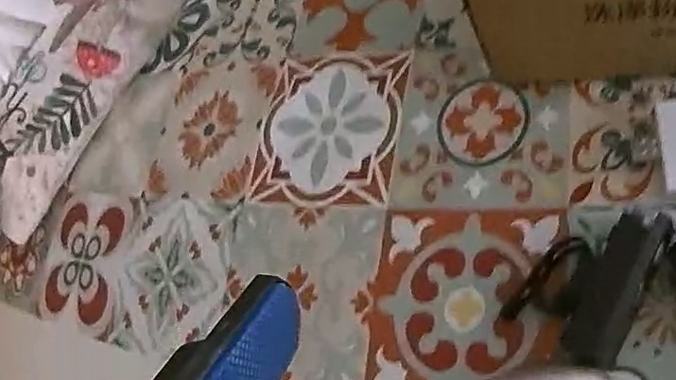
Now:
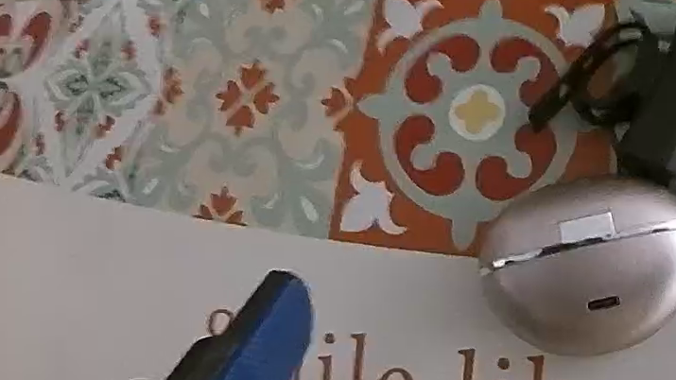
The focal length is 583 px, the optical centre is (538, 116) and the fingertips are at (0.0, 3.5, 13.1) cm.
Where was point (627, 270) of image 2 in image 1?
out of view
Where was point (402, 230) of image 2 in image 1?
out of view
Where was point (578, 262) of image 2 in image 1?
out of view
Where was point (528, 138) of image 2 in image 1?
[504, 327]
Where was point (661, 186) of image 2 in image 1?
[592, 367]
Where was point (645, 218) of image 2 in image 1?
out of view
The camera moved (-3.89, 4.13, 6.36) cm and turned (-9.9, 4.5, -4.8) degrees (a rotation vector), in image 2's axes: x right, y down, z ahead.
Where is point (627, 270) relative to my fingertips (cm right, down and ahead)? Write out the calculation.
In image 1: out of view, so can't triangulate
Depth ≈ 15.3 cm
Right of the camera ≈ 2.4 cm
Down from the camera ≈ 4.2 cm
Offset = (right, down, depth) − fingertips = (2.4, 4.2, 15.3) − (0.0, 3.5, 13.1) = (2.4, 0.7, 2.2) cm
Would the fingertips close on that exact spot? no
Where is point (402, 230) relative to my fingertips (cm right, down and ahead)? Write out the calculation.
In image 1: out of view, so can't triangulate
Depth ≈ 18.8 cm
Right of the camera ≈ -4.5 cm
Down from the camera ≈ 3.8 cm
Offset = (right, down, depth) − fingertips = (-4.5, 3.8, 18.8) − (0.0, 3.5, 13.1) = (-4.5, 0.3, 5.7) cm
Would the fingertips close on that exact spot? no
